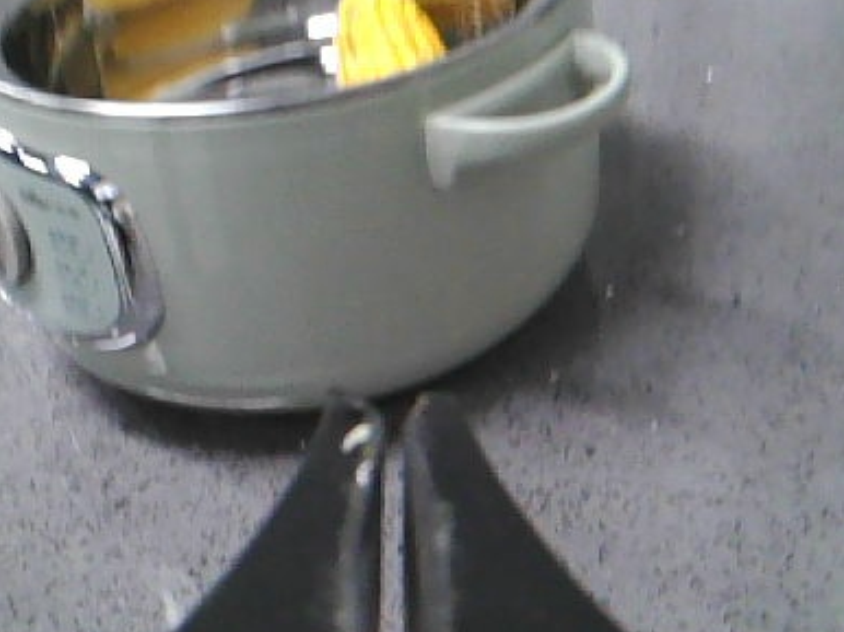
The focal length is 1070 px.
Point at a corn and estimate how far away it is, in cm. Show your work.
Pixel: (388, 38)
Endpoints: (336, 40), (424, 11)
Apparent span = √((424 - 336)² + (40 - 11)²) = 93 px
True span ≈ 4.1 cm
Distance from the camera = focal length · true span / apparent span = 1070 · 4.1 / 93 = 47.2 cm
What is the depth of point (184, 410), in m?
0.398
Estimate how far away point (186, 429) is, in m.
0.389
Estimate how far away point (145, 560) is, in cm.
34.2
